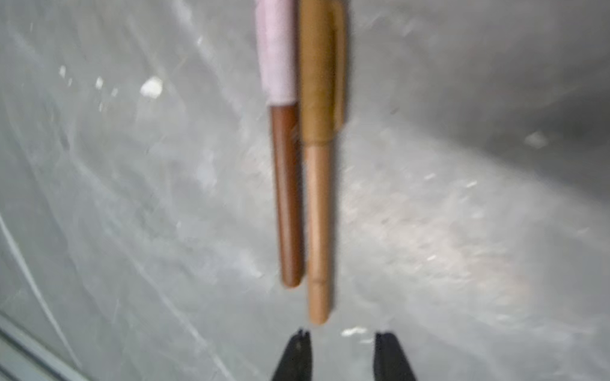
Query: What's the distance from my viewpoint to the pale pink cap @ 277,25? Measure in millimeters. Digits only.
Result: 157
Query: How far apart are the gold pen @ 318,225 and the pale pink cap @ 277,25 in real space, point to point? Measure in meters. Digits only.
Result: 0.081
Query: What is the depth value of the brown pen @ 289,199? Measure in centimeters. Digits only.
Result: 18.1
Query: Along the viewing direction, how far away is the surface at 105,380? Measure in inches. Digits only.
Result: 11.4
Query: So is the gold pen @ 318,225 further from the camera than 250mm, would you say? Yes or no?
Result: No.
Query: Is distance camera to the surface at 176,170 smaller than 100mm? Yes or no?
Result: No.
